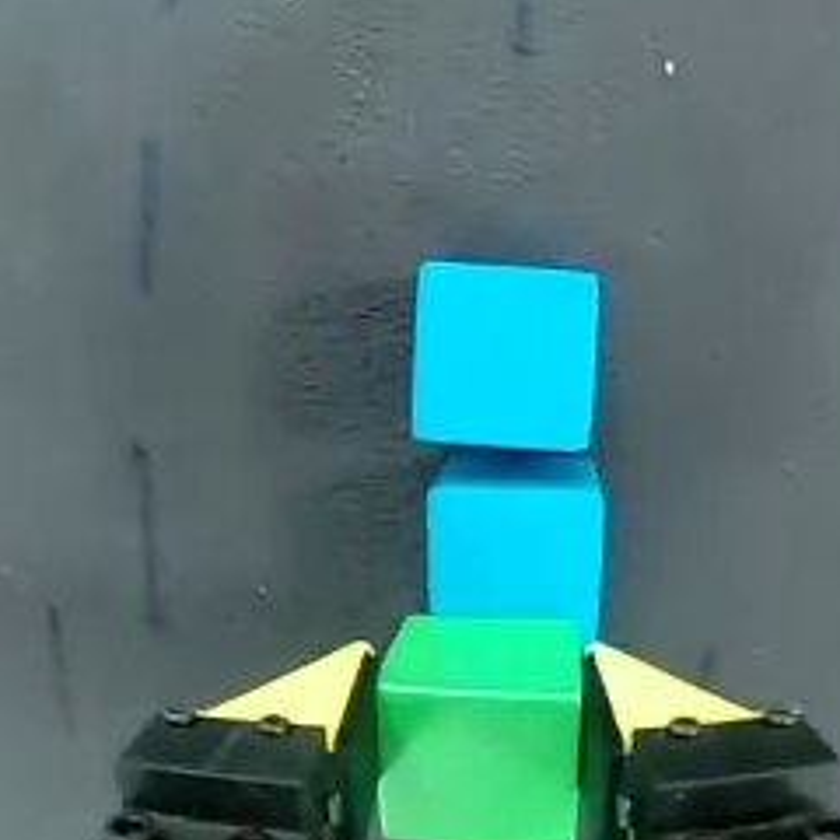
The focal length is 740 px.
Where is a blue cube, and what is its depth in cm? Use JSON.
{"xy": [502, 334], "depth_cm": 12.0}
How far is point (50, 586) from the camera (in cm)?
16.2
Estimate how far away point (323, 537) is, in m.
0.16
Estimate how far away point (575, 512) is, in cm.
12.2
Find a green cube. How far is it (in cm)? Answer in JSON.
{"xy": [481, 694], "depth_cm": 9.9}
